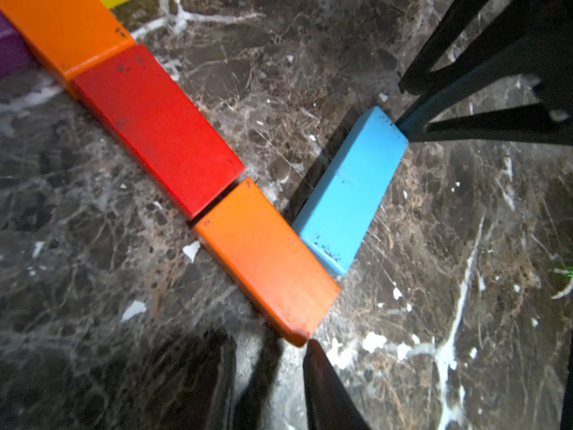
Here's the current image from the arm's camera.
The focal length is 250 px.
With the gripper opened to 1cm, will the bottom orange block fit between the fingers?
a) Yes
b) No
b)

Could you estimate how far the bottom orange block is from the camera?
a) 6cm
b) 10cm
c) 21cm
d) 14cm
b)

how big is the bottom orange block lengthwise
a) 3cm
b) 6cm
b)

